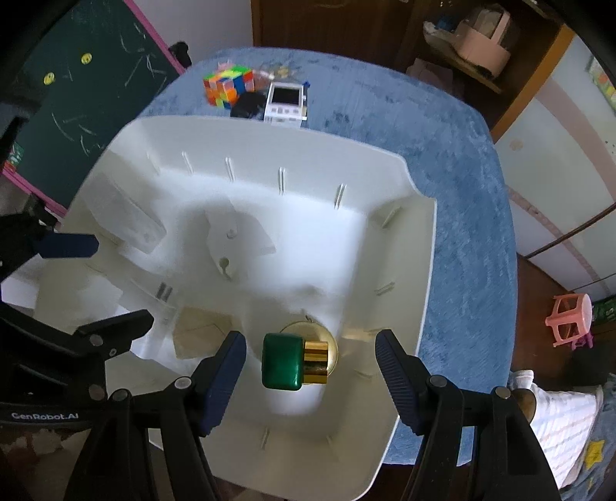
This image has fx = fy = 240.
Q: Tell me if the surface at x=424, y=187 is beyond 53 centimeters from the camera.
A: No
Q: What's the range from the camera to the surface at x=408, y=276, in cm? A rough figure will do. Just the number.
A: 16
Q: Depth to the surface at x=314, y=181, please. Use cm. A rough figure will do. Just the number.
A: 21
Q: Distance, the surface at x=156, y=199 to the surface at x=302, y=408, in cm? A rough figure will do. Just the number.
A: 27
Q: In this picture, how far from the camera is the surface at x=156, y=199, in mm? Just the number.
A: 225
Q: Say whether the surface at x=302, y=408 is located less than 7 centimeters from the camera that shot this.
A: No
